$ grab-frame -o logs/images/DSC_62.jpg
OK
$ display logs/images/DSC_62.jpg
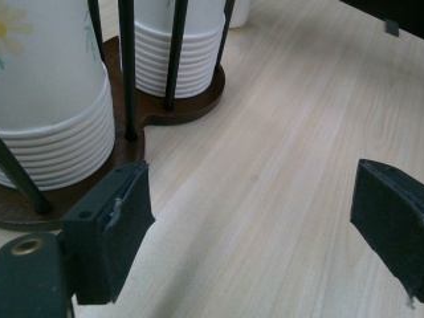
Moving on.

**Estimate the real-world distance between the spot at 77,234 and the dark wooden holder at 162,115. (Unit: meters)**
0.149 m

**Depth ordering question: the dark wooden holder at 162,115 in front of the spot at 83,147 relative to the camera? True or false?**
false

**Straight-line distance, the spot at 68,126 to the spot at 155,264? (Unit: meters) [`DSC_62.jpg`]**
0.083 m

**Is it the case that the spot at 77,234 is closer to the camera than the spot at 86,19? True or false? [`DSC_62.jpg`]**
true

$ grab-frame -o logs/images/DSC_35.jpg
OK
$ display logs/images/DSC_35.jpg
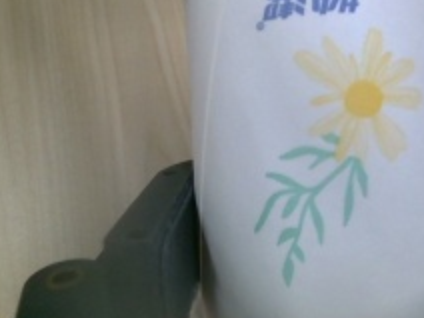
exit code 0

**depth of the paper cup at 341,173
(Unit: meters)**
0.056 m

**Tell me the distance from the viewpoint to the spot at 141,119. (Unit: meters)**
0.190 m

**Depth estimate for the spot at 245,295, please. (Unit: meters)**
0.062 m

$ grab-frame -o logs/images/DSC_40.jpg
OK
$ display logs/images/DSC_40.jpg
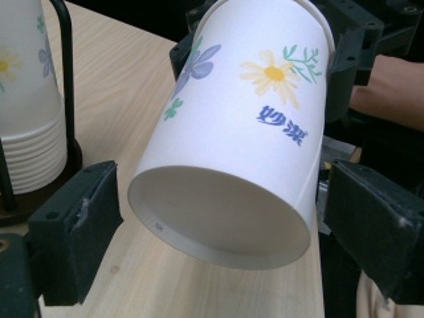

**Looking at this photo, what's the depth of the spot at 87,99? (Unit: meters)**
0.305 m

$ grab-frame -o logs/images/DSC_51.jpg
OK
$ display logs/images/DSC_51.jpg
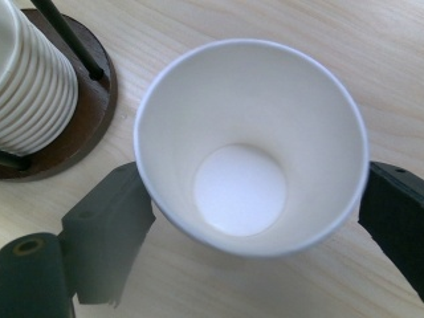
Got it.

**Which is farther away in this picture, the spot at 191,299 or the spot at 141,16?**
the spot at 141,16

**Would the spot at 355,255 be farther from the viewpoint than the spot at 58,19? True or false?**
true

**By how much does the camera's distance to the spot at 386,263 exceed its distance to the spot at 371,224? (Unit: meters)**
0.068 m

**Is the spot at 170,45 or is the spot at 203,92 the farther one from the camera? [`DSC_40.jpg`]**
the spot at 170,45

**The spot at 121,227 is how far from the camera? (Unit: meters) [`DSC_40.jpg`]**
0.211 m

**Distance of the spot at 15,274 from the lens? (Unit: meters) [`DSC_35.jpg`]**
0.173 m

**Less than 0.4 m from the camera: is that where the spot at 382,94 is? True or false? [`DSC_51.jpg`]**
true

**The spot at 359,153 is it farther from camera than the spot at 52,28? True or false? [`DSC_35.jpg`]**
false

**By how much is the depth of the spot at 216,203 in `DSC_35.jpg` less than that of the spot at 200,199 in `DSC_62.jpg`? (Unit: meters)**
0.119 m

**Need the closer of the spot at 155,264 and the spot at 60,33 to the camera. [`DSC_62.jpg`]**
the spot at 60,33

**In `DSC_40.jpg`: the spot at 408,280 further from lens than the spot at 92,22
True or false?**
false

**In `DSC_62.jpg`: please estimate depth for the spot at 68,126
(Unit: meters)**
0.132 m

